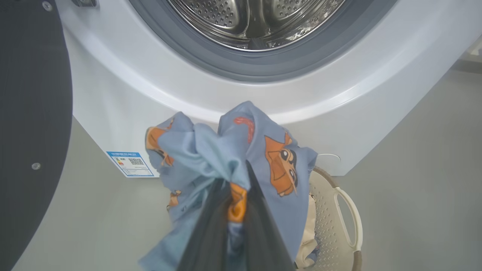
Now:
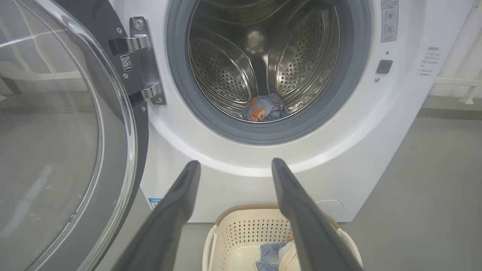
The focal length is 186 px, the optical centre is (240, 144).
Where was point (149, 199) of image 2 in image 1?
[108, 153]
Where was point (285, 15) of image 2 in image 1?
out of view
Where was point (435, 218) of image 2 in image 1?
[426, 174]
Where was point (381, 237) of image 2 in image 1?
[371, 192]
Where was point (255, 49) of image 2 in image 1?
out of view
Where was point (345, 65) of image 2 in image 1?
out of view
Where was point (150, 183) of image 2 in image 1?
[103, 133]
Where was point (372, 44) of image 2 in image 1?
out of view
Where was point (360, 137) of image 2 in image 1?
[387, 75]
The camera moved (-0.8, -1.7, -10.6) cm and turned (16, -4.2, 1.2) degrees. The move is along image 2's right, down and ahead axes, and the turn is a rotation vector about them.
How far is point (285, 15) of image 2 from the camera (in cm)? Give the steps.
Match in image 1: out of view, so can't triangulate
Estimated depth ≈ 56.4 cm
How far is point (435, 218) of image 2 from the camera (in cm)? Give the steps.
Match in image 1: (426, 174)
Lens distortion: too large to triangulate
Estimated depth ≈ 59.2 cm
